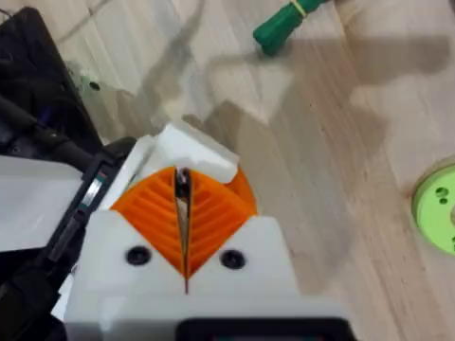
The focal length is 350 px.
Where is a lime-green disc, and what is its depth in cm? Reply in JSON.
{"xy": [450, 185], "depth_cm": 30.9}
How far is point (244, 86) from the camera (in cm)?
36.0
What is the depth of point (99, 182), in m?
0.215
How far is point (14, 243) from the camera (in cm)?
20.3
